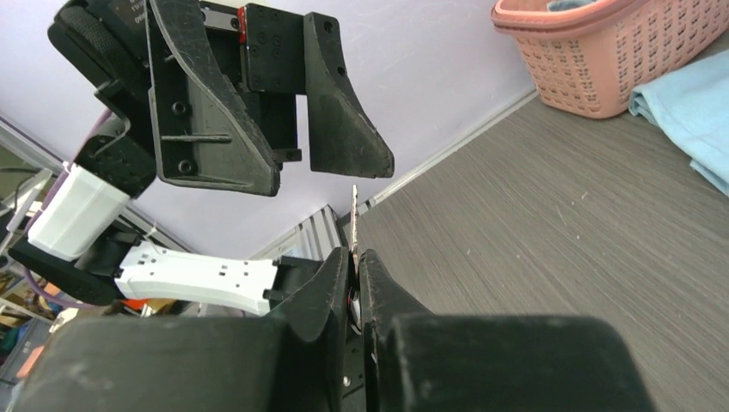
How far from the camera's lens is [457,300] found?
0.486 meters

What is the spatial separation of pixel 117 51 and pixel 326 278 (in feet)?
0.792

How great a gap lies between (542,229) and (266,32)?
418 mm

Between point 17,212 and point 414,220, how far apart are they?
604 millimetres

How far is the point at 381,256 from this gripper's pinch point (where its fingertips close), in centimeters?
47.3

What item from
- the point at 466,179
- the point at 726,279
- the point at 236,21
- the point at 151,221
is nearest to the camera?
the point at 236,21

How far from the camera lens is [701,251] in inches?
14.60

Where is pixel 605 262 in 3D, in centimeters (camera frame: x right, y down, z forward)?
(27.6, 5.8, 41.4)

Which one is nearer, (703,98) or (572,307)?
(572,307)

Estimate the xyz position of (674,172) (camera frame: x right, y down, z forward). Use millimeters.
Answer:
(373, -45, 436)

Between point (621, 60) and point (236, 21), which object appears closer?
point (236, 21)

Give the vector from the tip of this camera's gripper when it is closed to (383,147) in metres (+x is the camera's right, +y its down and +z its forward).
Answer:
(0.016, -0.051, 0.046)

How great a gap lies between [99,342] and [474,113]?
0.803 metres

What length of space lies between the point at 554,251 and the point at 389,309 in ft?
1.454

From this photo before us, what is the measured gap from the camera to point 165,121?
0.183 meters

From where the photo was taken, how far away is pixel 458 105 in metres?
0.745

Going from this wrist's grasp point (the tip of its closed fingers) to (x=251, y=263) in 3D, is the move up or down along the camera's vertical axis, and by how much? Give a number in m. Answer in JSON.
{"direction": "down", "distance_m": 0.050}

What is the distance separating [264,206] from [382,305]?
722 mm

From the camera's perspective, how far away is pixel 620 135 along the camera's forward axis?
513 mm

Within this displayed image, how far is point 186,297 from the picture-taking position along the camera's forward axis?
464mm

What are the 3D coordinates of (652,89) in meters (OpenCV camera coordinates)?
(0.379, -0.157, 0.476)

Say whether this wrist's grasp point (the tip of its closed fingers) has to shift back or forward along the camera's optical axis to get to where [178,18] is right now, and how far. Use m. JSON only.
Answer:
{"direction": "forward", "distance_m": 0.022}

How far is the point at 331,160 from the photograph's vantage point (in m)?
0.227

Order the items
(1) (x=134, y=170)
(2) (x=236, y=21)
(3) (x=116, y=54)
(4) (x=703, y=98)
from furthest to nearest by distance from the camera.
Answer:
(4) (x=703, y=98) → (1) (x=134, y=170) → (3) (x=116, y=54) → (2) (x=236, y=21)

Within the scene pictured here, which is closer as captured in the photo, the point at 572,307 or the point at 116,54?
the point at 116,54

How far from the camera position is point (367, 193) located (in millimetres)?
797

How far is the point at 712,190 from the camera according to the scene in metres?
0.402
